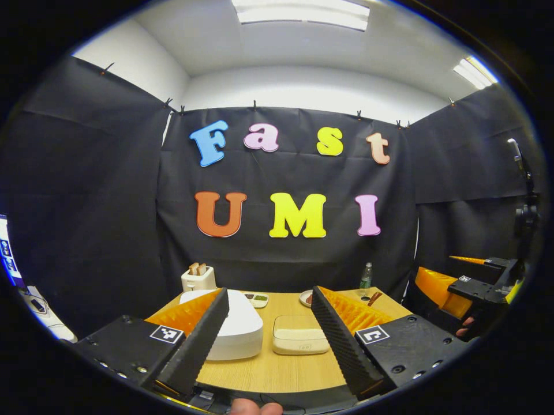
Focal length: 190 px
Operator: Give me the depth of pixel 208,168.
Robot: 41.2 inches.
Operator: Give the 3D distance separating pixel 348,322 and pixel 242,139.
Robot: 46.4 inches.
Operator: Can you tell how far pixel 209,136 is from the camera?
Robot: 41.6 inches.
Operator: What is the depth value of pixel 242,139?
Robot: 42.6 inches.
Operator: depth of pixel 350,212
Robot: 41.0 inches.
